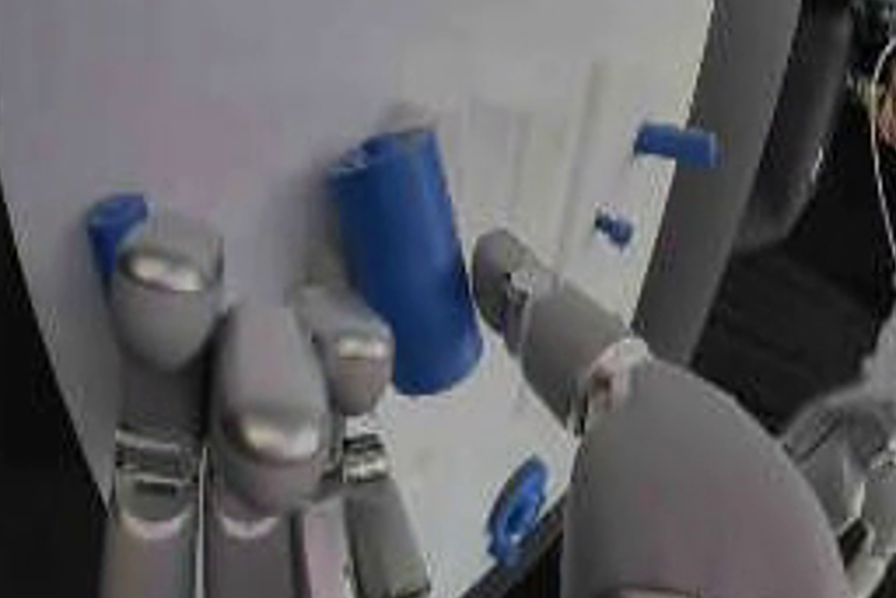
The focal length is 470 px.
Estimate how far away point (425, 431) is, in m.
0.212
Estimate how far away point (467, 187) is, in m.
0.167
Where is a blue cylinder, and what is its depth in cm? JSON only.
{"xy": [390, 194], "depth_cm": 11.6}
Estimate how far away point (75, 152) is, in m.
0.080
